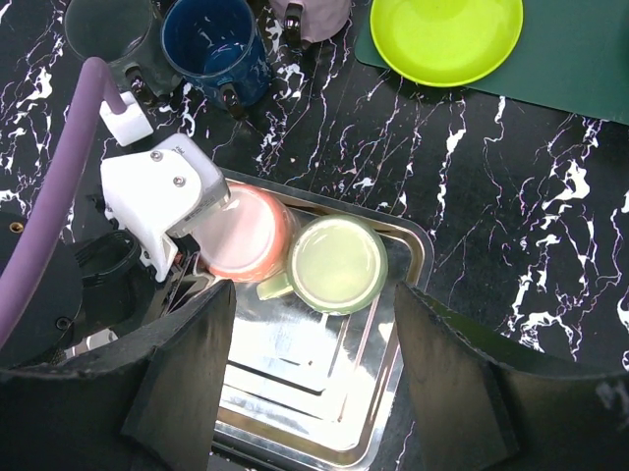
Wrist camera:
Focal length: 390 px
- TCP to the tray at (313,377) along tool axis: 6 cm
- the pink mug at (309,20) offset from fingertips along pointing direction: 32 cm
